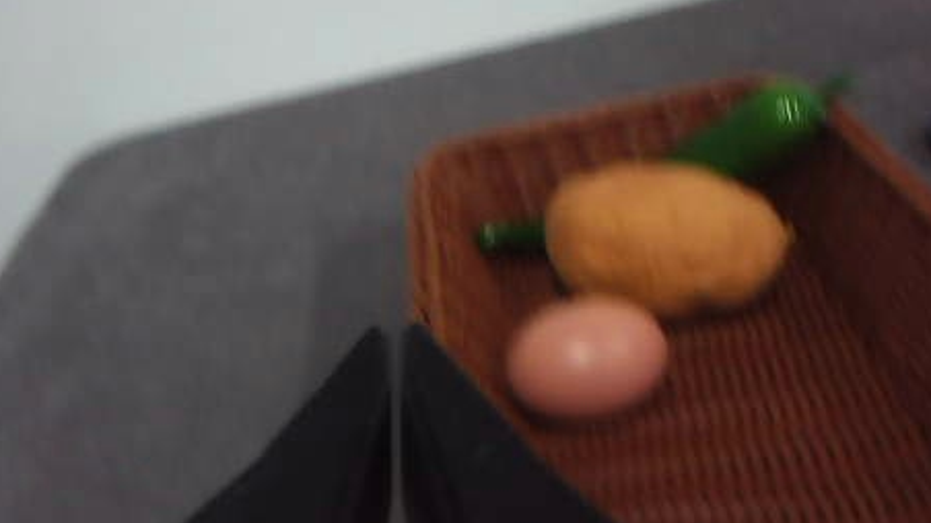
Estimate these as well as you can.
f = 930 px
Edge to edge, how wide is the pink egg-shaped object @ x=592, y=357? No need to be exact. ~58 millimeters
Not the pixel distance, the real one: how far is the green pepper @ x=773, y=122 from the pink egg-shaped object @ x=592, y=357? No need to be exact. ~145 millimeters
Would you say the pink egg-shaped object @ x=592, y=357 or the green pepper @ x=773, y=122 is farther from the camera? the green pepper
